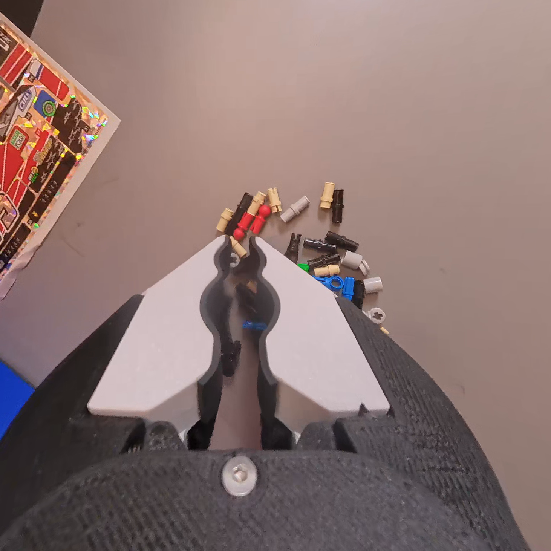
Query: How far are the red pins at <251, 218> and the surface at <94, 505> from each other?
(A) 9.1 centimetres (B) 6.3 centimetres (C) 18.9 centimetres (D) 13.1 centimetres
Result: (D)
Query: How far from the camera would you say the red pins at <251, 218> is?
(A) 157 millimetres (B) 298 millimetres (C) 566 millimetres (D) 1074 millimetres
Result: (A)
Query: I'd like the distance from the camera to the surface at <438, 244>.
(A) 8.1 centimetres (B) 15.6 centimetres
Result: (B)
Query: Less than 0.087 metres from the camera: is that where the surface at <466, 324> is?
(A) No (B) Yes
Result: (A)
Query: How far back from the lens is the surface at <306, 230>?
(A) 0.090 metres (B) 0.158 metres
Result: (B)
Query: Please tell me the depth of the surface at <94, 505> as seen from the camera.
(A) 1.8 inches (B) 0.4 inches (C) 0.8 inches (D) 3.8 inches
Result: (A)
